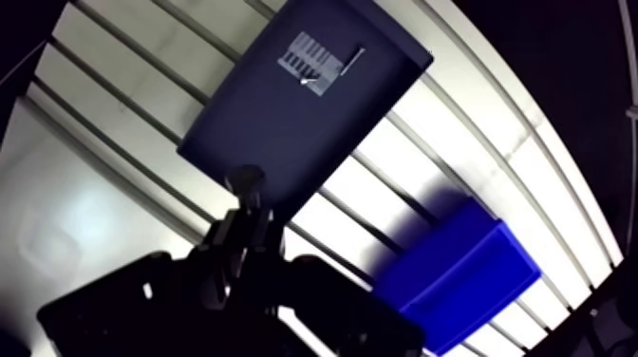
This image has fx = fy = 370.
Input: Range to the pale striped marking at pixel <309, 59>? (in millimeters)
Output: About 306 millimeters from the camera.
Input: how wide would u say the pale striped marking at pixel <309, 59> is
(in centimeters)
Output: About 3 centimeters, judging by the image.
